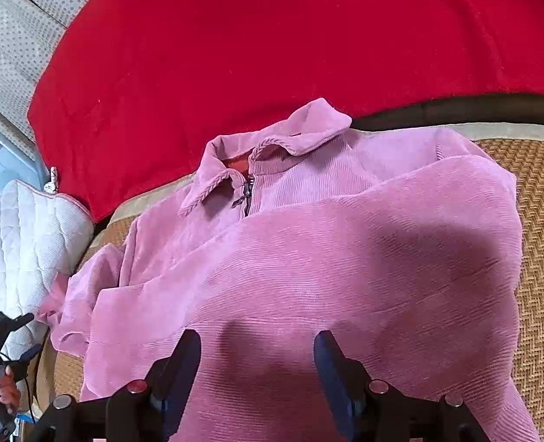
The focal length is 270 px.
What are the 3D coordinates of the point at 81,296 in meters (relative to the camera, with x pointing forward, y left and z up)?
(0.299, 0.271, -0.099)

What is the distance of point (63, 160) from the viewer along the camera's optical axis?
56.4 cm

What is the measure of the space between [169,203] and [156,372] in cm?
29.0

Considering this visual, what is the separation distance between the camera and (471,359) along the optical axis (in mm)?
84

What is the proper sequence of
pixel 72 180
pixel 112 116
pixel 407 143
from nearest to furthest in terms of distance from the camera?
pixel 407 143
pixel 112 116
pixel 72 180

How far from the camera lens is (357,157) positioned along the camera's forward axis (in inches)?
9.23

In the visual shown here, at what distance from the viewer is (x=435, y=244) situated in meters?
0.127

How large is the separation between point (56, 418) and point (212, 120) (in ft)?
1.208

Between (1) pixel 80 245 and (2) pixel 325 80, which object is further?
(1) pixel 80 245

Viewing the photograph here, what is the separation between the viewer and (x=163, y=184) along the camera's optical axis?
437mm

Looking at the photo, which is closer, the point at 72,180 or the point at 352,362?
the point at 352,362

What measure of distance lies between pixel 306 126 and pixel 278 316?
19.6 centimetres

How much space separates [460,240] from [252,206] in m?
0.176

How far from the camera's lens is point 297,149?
0.762 feet

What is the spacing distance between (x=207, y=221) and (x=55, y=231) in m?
0.475

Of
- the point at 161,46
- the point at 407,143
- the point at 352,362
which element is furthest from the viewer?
the point at 161,46

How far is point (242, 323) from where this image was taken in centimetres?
14.3

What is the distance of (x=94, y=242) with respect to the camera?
54.8 centimetres

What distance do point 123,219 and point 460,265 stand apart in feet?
1.620

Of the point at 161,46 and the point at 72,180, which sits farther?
the point at 72,180

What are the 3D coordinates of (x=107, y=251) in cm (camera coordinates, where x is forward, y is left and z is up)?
(33.4, 23.8, -3.7)

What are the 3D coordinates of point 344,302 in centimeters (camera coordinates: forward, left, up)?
(13.1, -3.8, -4.1)

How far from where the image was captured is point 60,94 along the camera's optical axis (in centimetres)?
47.2
